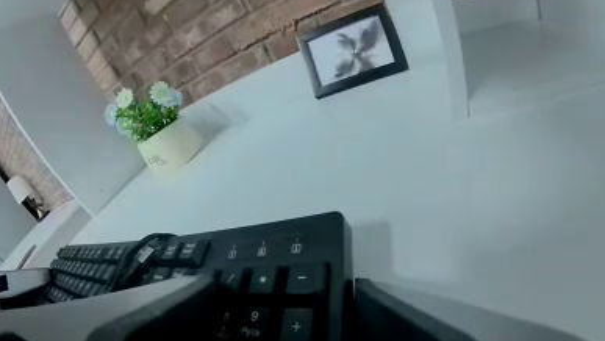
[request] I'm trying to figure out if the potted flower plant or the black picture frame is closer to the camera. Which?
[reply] the black picture frame
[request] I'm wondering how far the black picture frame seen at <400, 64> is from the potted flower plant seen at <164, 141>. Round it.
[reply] 17 inches
